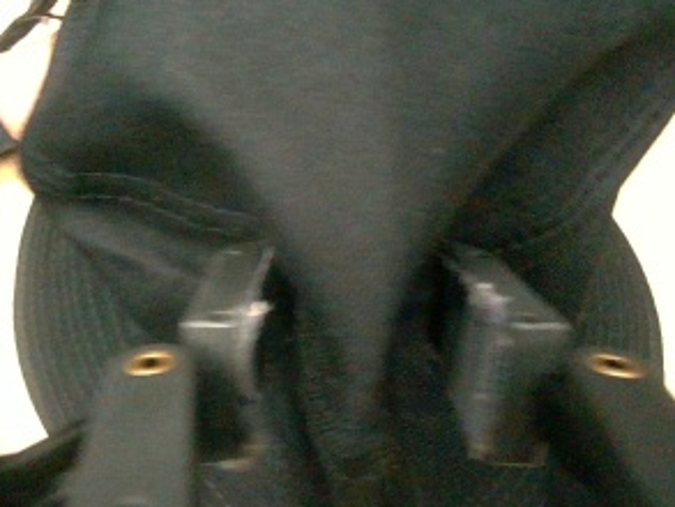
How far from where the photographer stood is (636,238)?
0.405m

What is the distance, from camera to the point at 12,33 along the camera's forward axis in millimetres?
326

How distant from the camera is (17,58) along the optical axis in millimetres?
312

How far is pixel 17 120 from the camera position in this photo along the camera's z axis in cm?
31.0
